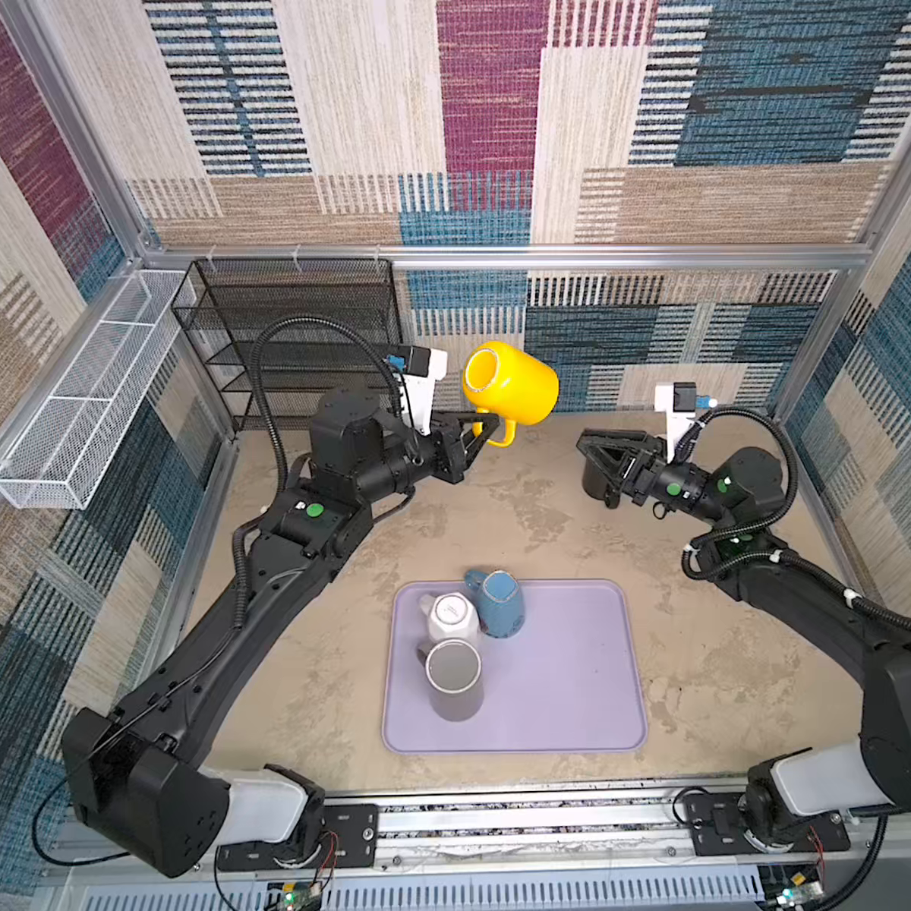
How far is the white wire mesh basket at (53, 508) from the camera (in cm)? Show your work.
Physical span ≈ 7.5 cm
Edge pixels: (20, 508), (86, 509)
Apparent span = sqrt((86 - 20)^2 + (509 - 508)^2) = 66 px
Focal length ≈ 580 px
Depth = focal length * physical span / apparent span = 580 * 7.5 / 66 = 65.9 cm
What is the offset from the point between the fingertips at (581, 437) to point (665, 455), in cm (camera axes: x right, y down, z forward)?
8.9, 2.4, -4.9
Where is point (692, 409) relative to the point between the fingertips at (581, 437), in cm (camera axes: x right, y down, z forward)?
11.8, -2.9, -5.9
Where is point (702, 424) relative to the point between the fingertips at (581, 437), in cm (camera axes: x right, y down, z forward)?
13.1, -1.2, -5.5
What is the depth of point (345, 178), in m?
0.872
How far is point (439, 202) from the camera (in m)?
0.909
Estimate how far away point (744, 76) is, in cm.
78.1
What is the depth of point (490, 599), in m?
0.853
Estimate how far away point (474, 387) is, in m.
0.660
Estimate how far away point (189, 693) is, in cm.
42.3
